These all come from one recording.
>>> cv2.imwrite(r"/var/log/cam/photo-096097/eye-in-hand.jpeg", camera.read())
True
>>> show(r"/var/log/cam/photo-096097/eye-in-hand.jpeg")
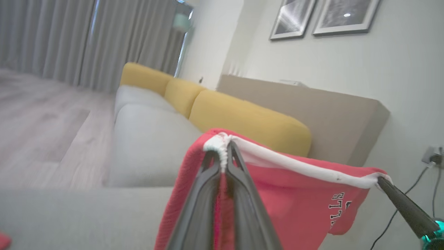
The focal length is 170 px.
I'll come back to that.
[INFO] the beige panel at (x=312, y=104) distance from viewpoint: 101.6 centimeters
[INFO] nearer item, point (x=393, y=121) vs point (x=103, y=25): point (x=393, y=121)
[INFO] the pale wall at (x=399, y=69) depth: 89.8 centimeters
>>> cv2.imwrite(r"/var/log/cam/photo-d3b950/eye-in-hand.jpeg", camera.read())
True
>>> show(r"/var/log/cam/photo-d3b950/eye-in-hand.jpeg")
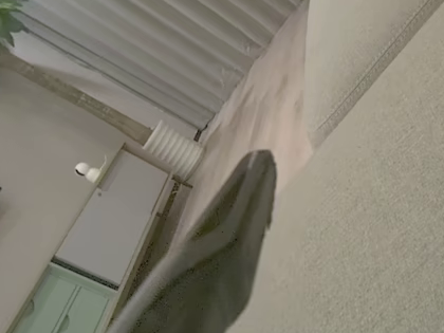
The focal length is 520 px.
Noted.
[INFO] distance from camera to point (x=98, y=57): 441.1 centimeters
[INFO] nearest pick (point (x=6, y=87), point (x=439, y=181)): point (x=439, y=181)
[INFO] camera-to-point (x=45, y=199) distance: 326.0 centimeters
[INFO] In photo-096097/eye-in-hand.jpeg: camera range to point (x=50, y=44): 254.2 centimeters
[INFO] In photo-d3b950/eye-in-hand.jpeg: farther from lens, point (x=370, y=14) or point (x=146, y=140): point (x=146, y=140)
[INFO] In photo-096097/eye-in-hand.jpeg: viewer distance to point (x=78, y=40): 271.1 centimeters
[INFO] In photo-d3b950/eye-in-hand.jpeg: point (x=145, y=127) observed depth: 391.6 centimeters
